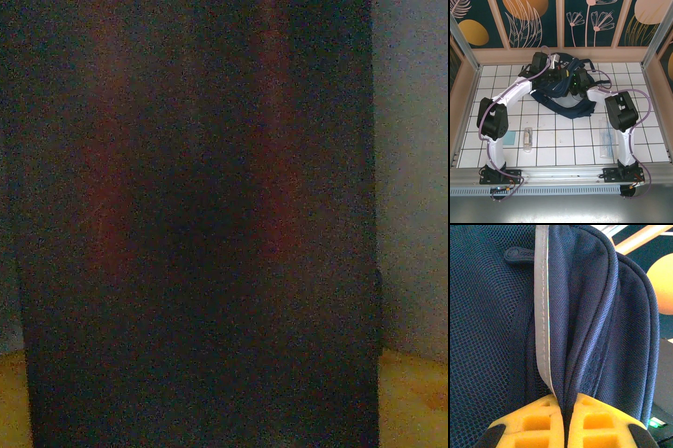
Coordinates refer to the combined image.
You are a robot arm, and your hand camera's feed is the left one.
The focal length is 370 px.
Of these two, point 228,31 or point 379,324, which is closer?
point 228,31

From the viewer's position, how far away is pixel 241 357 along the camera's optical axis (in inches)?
2.51

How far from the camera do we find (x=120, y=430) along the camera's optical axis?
0.064 m

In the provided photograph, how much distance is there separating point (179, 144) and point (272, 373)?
1.68 inches

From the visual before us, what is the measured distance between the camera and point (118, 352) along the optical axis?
0.063 m

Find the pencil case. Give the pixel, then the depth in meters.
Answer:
(197,224), 0.061 meters

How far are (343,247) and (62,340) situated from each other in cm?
5.3

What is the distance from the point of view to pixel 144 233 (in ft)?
0.198

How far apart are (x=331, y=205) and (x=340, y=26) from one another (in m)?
0.030

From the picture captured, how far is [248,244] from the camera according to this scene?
0.062 meters

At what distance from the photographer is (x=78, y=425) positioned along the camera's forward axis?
0.065 metres

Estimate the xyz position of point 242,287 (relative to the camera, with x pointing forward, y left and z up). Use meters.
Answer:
(0.062, -0.003, -0.011)

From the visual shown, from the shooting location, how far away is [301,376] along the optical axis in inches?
2.62

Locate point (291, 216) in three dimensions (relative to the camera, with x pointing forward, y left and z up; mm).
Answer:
(63, -11, 1)

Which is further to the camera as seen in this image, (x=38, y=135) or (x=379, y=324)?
(x=379, y=324)

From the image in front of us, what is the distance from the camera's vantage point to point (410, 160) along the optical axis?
0.076 m
